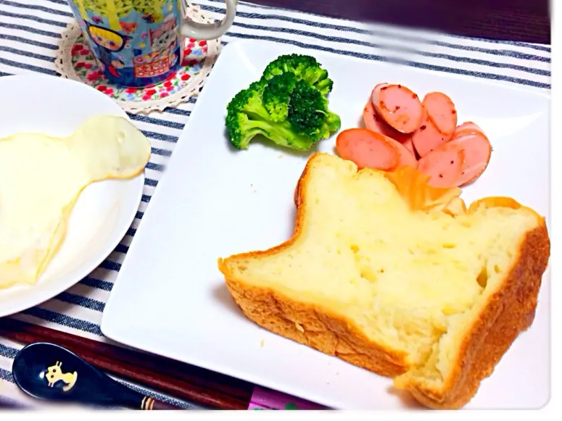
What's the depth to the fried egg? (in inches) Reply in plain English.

As far as I can tell, the fried egg is 14.4 in from the camera.

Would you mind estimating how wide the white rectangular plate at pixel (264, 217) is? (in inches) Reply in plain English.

The breadth of the white rectangular plate at pixel (264, 217) is about 8.3 in.

